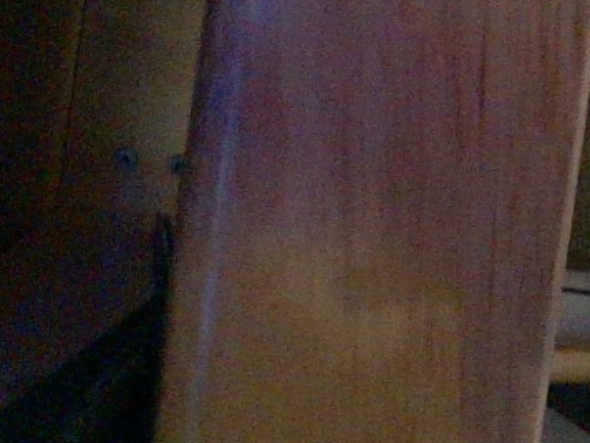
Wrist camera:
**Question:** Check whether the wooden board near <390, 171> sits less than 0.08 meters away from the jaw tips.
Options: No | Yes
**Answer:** Yes

